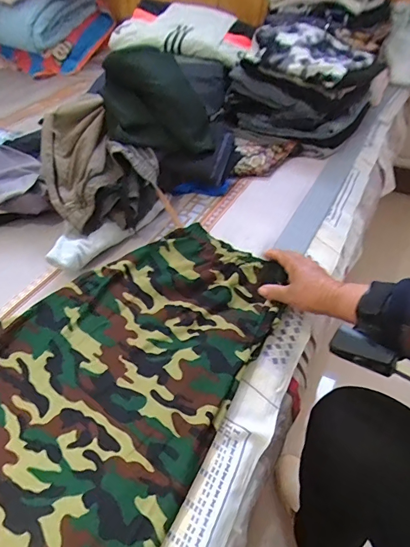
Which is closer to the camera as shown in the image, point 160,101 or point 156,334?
point 156,334

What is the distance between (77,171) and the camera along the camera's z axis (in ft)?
2.213

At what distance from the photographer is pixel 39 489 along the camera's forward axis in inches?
15.22

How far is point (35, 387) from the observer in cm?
46.9

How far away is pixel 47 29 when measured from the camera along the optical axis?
1.313 metres

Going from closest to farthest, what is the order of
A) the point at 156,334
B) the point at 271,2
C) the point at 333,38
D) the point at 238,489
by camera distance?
the point at 238,489 < the point at 156,334 < the point at 333,38 < the point at 271,2

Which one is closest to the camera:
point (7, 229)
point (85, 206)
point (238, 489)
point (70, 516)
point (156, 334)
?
point (70, 516)

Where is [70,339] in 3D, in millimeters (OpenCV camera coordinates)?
(-176, 86, 513)

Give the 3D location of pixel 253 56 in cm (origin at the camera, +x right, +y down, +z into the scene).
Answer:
(10.9, -48.8, 88.6)

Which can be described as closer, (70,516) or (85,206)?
(70,516)

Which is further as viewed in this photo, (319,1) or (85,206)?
(319,1)

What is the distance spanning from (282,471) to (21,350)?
0.562m

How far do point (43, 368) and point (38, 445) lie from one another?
9.7cm

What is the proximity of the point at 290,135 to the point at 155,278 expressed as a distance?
1.654ft

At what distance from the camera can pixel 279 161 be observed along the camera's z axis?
81.0 centimetres

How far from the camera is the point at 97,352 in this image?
0.497 meters

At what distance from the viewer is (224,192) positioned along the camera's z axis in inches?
28.74

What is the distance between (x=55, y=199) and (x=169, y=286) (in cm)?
25.9

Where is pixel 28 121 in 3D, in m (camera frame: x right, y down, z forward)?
(-0.470, -0.404, 1.048)

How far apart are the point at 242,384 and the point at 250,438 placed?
62 millimetres

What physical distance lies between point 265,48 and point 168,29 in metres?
0.330

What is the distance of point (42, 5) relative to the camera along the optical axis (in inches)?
50.79

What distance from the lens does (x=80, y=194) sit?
64.9 cm
